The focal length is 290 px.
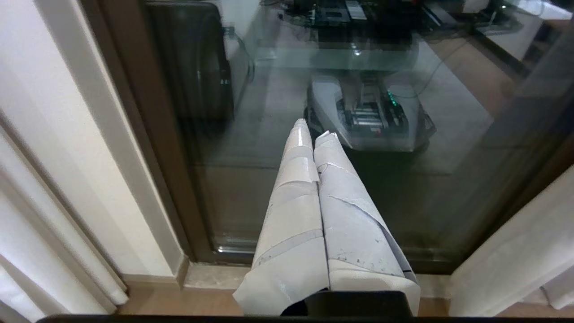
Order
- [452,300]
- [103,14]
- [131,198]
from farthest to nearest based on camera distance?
[452,300] > [131,198] > [103,14]

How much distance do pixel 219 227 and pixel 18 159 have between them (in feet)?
1.679

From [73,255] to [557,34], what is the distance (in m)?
1.112

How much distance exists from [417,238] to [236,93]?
2.349 ft

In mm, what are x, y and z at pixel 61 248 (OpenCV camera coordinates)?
(-533, 183, 673)

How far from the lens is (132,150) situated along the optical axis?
2.107ft

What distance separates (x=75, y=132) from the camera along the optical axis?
53.3cm

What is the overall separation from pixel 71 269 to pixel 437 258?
1087 millimetres

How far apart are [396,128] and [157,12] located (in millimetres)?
520

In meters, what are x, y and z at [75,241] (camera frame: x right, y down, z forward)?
(-0.516, 0.172, 0.696)

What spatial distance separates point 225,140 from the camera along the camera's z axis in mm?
691

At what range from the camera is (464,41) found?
51.8 centimetres

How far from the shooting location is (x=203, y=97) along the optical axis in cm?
61.3

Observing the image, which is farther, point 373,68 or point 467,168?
point 467,168

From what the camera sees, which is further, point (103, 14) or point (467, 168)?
point (467, 168)

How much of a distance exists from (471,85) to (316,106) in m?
0.307

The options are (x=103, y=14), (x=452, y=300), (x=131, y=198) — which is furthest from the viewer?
(x=452, y=300)

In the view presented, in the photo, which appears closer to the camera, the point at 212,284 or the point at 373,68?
the point at 373,68

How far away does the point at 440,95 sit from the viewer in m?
0.590

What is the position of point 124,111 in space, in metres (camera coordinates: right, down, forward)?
(-0.339, -0.119, 0.594)

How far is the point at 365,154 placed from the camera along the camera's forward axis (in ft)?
2.305

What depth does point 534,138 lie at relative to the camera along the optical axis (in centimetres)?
64.5

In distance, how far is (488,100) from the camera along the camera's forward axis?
0.590 m
